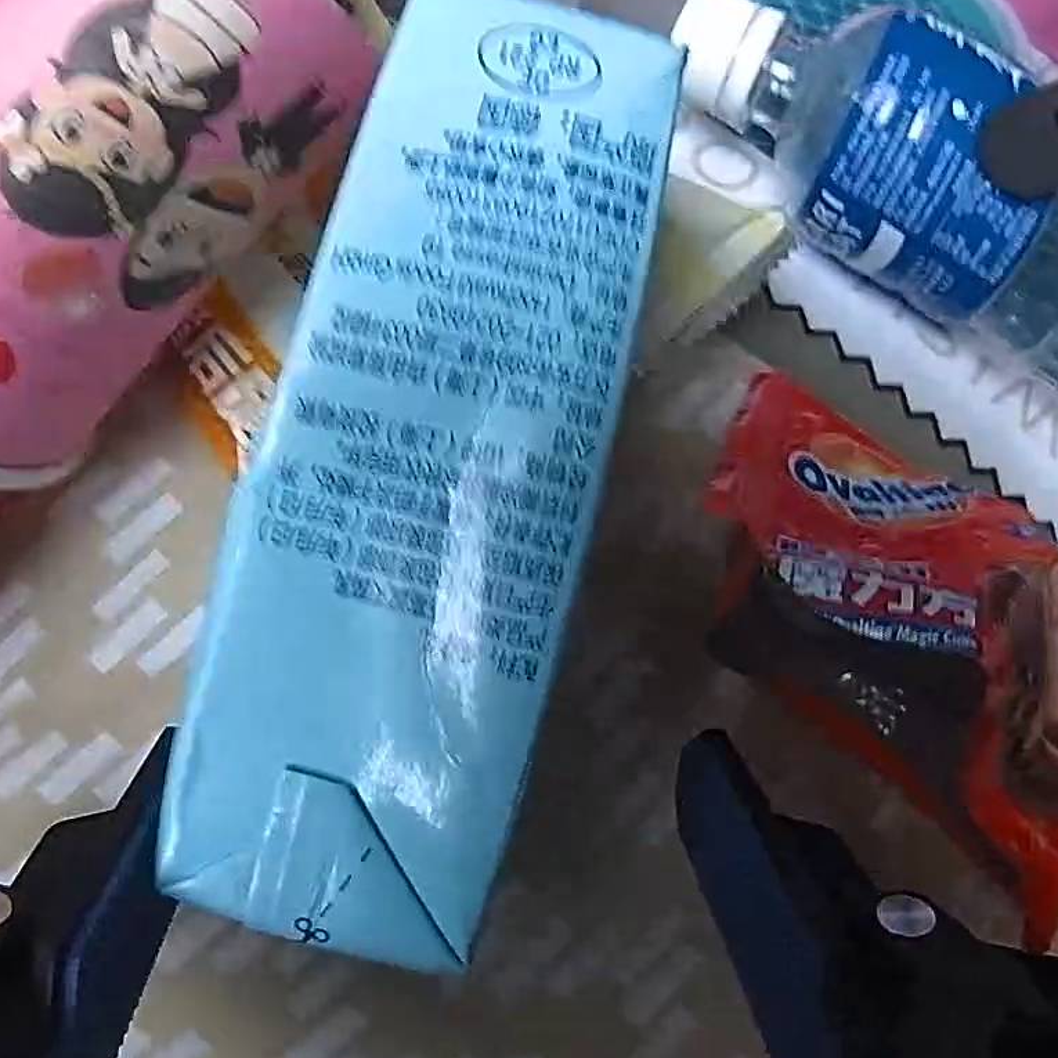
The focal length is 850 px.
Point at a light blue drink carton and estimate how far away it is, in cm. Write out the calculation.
Pixel: (448, 451)
Endpoints: (262, 430), (595, 517)
Apparent span = sqrt((595 - 262)**2 + (517 - 430)**2) = 344 px
Physical span ~ 3.7 cm
Distance from the camera = focal length * physical span / apparent span = 850 * 3.7 / 344 = 9.1 cm
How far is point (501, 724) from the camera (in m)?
0.088
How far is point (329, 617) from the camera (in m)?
0.089
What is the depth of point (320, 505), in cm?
9.0
